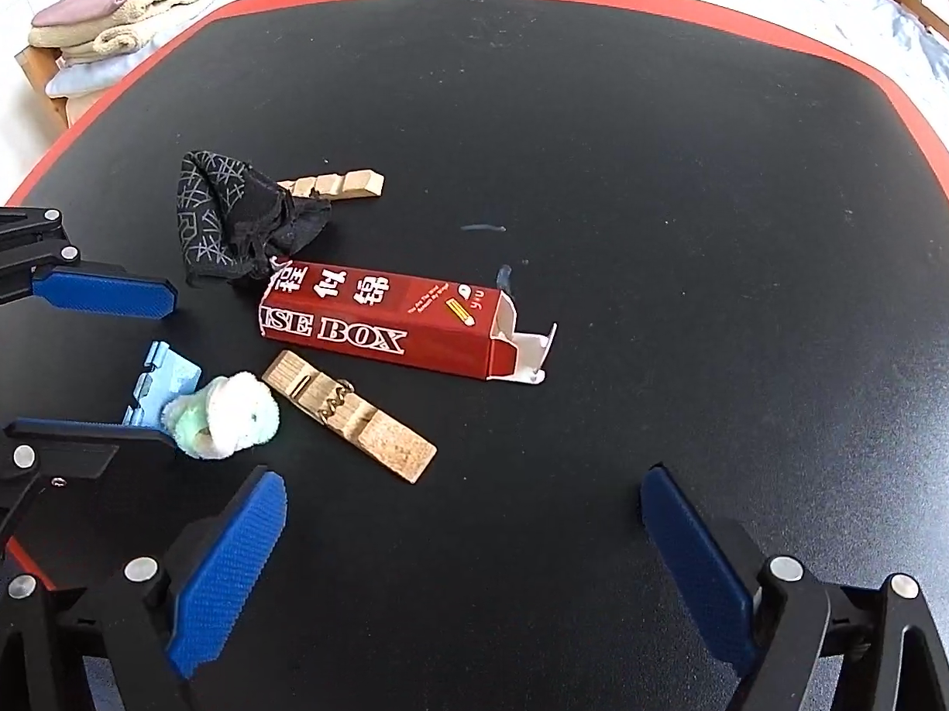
How do I get the red carton at [382, 324] to the location of the green-white fluffy wad at [225, 425]? Answer in camera directions: left/right, up/down, forward/back. Give it in centimetres. Count left and up and forward as positive. Format: JSON
=> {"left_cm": 4, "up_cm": -3, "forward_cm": -2}
The location of the blue clip at [166, 375]: how do I move the green-white fluffy wad at [225, 425] there, using the camera's left/right, up/down and forward/back? Give it in centimetres. Use signs: + is left and up and forward. Format: JSON
=> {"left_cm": 3, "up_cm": 1, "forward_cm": 2}
Is the red carton at [382, 324] too wide for the fingers, given they open to 6 cm? Format: JSON
=> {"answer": false}
